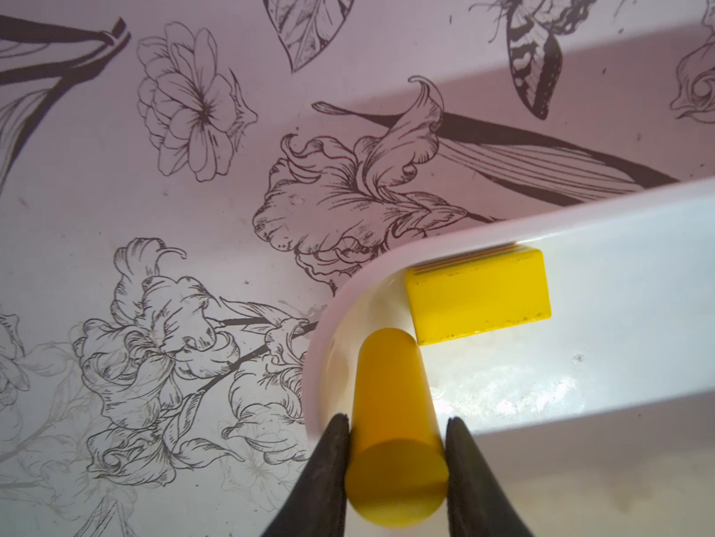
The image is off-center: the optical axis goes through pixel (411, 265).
(1) What would the coordinates of the yellow cylinder be in the camera's reference frame (x forward, y right, z down), in inches?
Solution: 3.1, 0.0, 2.1
